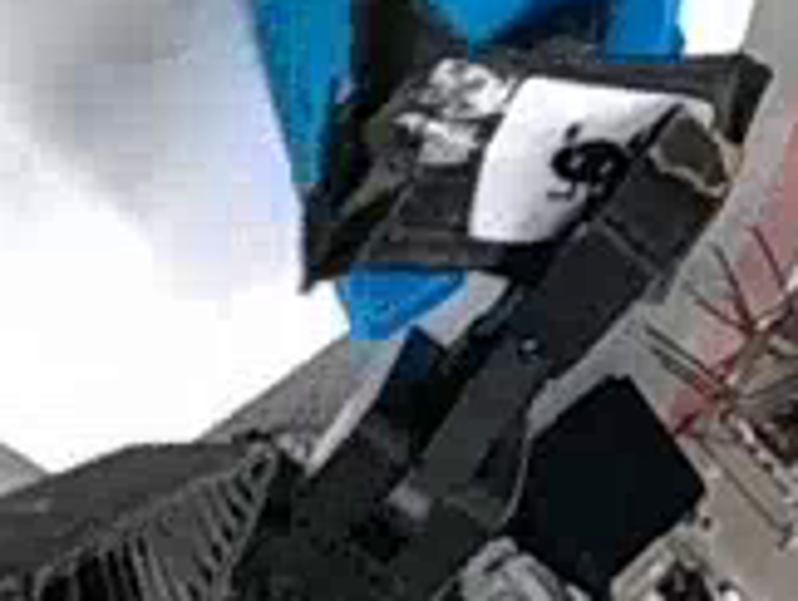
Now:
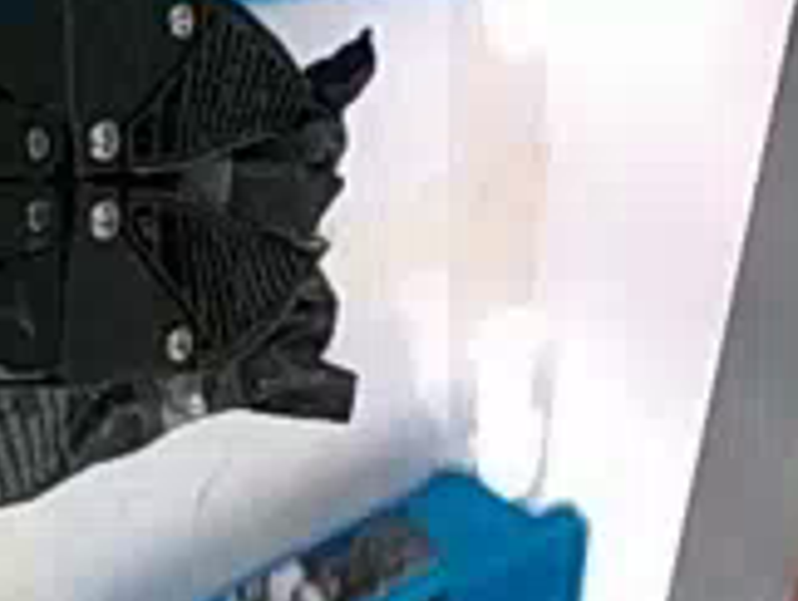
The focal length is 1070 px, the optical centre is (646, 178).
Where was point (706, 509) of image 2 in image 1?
hidden
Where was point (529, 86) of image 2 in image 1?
out of view
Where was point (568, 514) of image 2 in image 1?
out of view
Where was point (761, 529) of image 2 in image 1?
[779, 34]
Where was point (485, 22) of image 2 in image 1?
out of view
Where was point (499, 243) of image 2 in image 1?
out of view
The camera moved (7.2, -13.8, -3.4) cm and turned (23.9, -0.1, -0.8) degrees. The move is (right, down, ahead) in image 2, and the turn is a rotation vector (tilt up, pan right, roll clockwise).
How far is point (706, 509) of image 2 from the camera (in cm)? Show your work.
In image 1: hidden, so can't triangulate
Estimated depth ≈ 299.7 cm
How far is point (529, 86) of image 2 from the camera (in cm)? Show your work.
In image 1: out of view, so can't triangulate
Estimated depth ≈ 44.6 cm
